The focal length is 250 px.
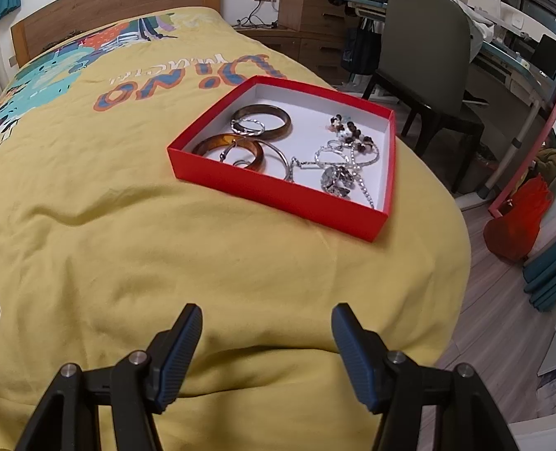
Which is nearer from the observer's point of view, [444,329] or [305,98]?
[444,329]

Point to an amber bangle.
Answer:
(229, 142)

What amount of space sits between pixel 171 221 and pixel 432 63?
903 mm

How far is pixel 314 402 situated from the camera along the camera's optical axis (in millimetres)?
123

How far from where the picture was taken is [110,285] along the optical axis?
14.4 centimetres

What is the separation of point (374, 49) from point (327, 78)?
0.455 meters

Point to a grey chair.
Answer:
[428,54]

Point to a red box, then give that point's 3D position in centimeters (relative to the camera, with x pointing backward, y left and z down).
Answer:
[271, 194], at (-20.5, 0.5, -2.5)

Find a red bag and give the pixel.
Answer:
(518, 219)

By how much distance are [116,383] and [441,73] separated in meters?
0.964

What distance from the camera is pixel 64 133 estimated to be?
278 mm

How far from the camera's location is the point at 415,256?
0.200 m

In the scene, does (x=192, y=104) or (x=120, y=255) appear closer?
(x=120, y=255)

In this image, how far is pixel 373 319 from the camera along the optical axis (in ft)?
0.545

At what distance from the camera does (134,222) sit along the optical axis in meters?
0.195

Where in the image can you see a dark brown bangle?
[282,116]

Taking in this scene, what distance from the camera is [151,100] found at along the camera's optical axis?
33.7 centimetres

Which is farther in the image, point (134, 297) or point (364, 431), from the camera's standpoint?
point (134, 297)

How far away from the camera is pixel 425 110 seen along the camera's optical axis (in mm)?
705

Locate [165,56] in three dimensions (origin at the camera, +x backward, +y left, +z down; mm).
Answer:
(-543, 308, -485)

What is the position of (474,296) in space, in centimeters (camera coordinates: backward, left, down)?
(-72.0, -75.2, 25.3)

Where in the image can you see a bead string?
(349, 129)

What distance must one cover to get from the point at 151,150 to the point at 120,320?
0.198m
